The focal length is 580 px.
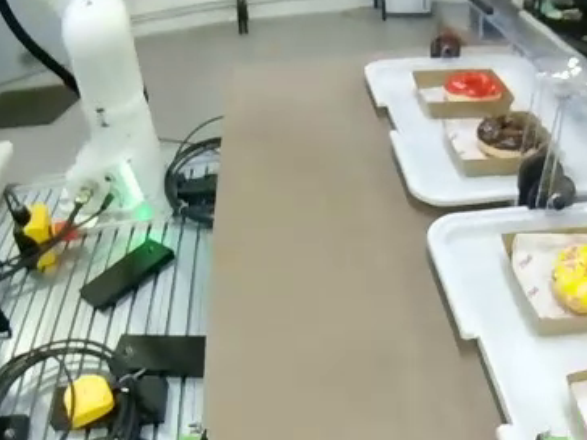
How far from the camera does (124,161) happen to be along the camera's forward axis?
3.173ft

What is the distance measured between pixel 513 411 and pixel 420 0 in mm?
4442

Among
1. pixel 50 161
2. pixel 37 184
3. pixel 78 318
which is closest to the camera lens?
pixel 78 318

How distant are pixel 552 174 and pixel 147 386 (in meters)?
0.537

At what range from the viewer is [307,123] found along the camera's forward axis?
2.992ft

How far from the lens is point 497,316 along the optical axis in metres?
0.533

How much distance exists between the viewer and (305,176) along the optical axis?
2.569 feet

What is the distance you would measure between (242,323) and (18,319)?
0.450 m

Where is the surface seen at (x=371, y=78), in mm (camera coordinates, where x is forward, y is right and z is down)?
(969, 129, -242)

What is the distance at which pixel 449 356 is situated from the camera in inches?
20.05

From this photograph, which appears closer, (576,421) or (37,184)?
(576,421)

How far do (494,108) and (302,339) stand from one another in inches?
20.27

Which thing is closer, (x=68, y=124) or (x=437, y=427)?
(x=437, y=427)

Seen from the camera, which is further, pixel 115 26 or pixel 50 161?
pixel 50 161

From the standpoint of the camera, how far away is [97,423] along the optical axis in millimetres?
650

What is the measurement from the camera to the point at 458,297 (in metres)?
0.536

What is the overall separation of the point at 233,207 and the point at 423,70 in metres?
0.464

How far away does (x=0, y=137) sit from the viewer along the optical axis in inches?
129.77

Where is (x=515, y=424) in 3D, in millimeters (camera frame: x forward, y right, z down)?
(416, 173, 159)

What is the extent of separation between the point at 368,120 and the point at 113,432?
1.911 feet

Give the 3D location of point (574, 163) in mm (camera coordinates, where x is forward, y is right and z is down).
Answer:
(714, 371, -82)

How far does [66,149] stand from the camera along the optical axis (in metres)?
3.016

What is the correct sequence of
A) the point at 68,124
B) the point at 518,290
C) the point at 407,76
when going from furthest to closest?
the point at 68,124, the point at 407,76, the point at 518,290
